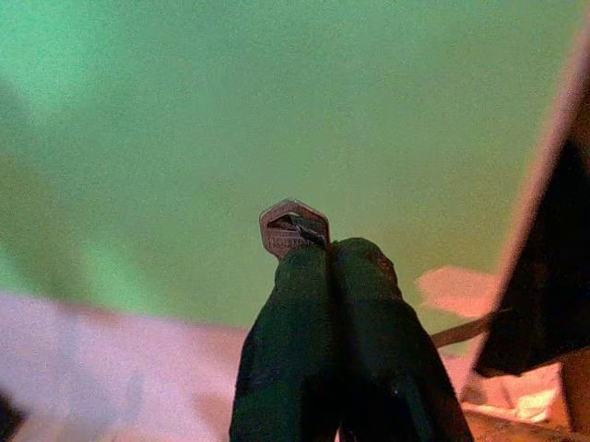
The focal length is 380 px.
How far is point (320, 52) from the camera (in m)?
0.151
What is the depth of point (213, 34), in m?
0.156
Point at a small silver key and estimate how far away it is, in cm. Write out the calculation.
Location: (291, 225)
Endpoints: (261, 235), (327, 218)
Apparent span = √((327 - 261)² + (235 - 218)²) = 68 px
Physical span ≈ 1.8 cm
Depth = focal length · physical span / apparent span = 380 · 1.8 / 68 = 10.1 cm
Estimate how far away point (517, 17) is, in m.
0.126
